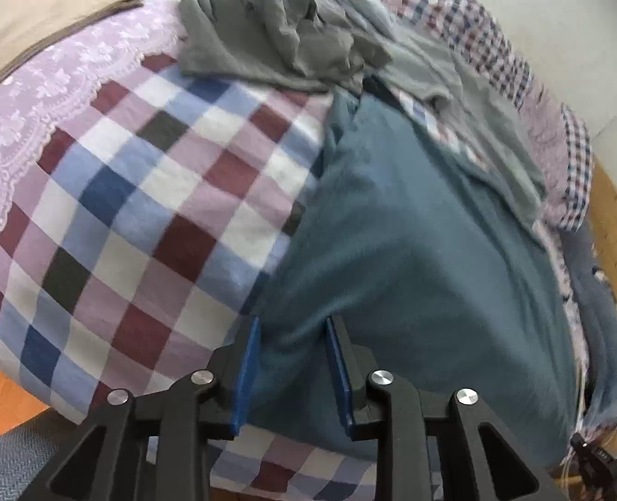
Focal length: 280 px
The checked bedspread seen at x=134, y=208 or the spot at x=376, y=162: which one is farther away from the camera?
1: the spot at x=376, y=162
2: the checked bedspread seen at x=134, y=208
1
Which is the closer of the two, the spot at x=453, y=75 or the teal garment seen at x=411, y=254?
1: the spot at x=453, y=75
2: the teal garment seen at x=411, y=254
2
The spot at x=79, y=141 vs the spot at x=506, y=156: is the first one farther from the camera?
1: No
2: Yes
1
